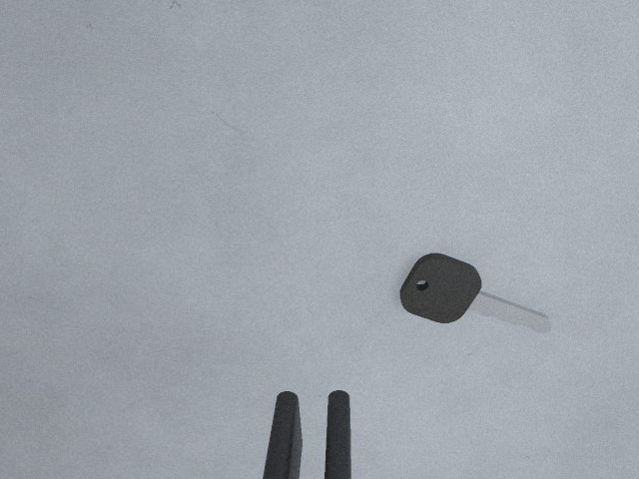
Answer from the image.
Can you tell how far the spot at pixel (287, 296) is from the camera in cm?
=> The camera is 15.4 centimeters from the spot at pixel (287, 296).
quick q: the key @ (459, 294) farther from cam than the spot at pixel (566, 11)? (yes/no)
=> Yes
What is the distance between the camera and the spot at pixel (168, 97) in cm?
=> Its depth is about 12.4 centimeters.
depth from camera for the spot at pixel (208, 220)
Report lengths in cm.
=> It's about 14.2 centimeters away.
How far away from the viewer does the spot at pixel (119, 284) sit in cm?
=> The camera is 15.5 centimeters from the spot at pixel (119, 284).
